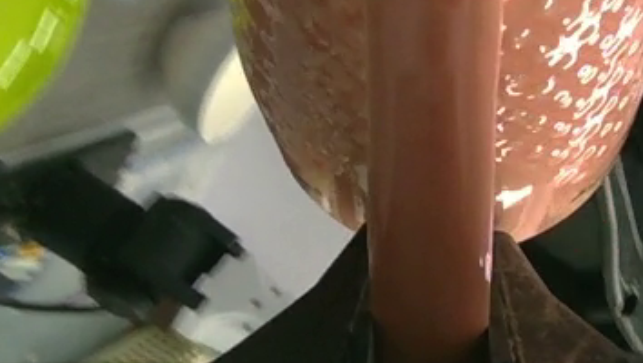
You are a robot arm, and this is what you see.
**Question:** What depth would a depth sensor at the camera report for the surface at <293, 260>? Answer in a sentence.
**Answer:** I'd estimate 0.936m.

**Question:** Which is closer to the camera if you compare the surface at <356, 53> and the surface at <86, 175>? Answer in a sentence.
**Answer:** That's the surface at <356, 53>.

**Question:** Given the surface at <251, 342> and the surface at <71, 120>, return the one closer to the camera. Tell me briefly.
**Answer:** The surface at <251, 342>.

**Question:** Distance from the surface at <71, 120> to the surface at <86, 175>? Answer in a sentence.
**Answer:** That's roughly 0.042m.

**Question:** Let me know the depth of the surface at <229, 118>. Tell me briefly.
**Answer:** About 0.709m.

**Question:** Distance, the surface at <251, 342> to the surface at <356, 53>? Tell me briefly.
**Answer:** Around 0.038m.

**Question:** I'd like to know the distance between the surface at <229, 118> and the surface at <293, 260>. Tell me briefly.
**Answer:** 0.275m

